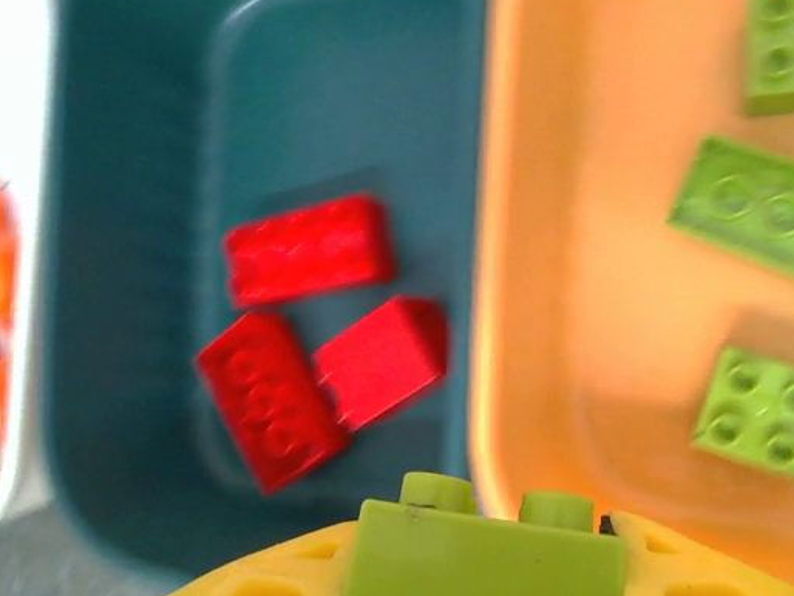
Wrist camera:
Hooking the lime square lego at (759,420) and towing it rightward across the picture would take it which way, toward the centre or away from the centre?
away from the centre
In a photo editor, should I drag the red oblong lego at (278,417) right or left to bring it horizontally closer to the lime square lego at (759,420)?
right
